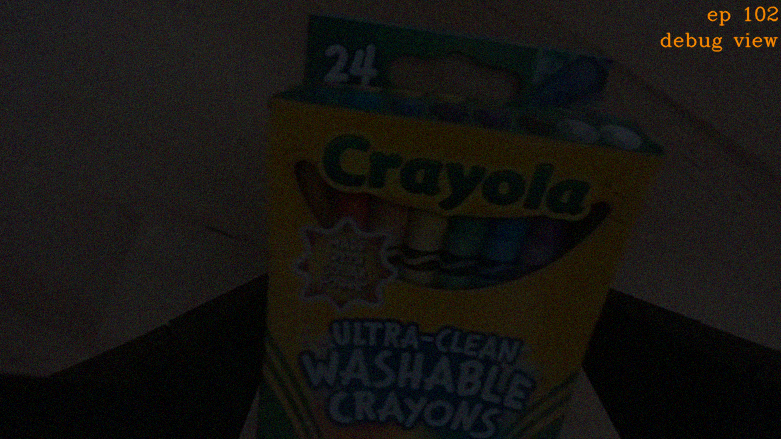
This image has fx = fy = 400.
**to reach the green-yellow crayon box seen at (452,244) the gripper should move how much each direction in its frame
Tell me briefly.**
About 0.2 cm right, 2.6 cm up and 2.7 cm back.

